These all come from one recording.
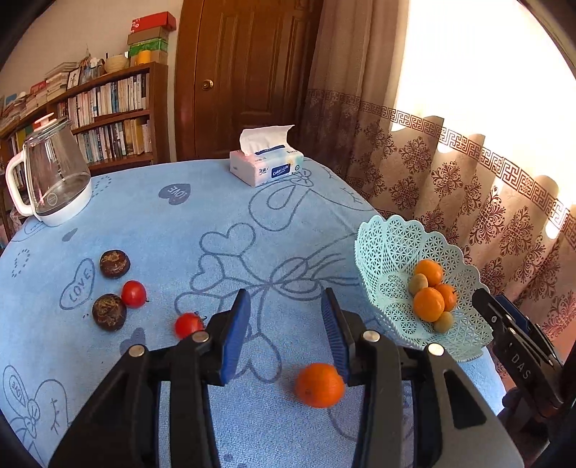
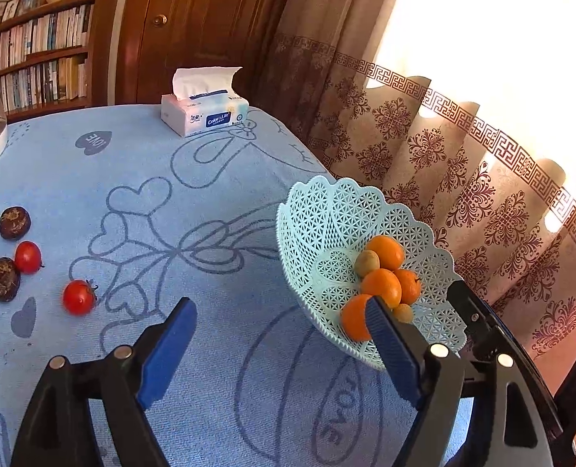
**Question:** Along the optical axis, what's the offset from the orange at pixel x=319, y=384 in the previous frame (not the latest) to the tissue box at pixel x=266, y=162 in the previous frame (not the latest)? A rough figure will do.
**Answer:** The tissue box at pixel x=266, y=162 in the previous frame (not the latest) is 10 in farther back.

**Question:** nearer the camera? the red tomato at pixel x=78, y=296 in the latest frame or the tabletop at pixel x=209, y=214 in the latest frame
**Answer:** the red tomato

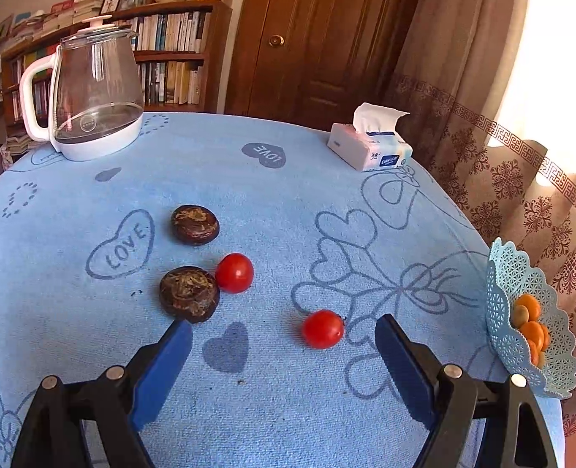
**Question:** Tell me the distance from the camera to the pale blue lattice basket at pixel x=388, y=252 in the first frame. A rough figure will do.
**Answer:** The depth is 11 in.

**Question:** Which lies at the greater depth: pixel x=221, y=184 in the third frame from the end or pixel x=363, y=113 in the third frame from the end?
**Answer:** Pixel x=363, y=113 in the third frame from the end is farther.

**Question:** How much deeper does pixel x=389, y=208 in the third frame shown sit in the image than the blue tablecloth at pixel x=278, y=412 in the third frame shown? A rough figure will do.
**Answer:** By about 8 in.

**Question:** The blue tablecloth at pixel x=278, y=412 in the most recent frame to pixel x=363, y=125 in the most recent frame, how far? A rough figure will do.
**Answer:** Straight line: 16 in.

